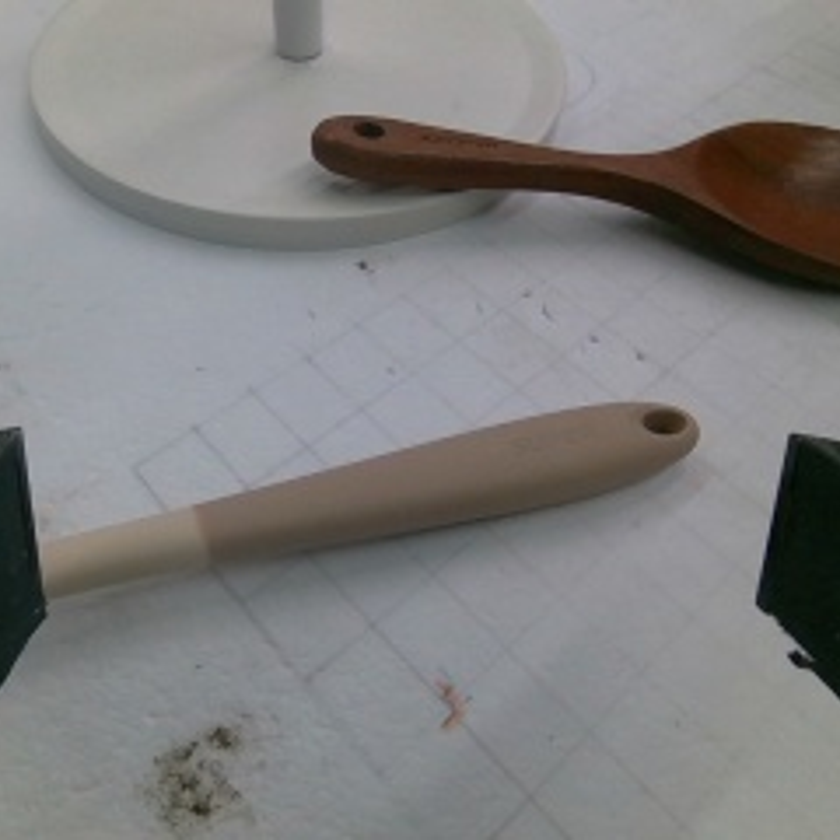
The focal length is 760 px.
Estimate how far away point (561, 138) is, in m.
0.288
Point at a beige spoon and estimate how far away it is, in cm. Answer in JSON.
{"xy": [386, 498], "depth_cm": 17.7}
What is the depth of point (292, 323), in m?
0.229
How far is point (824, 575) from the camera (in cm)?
8.7
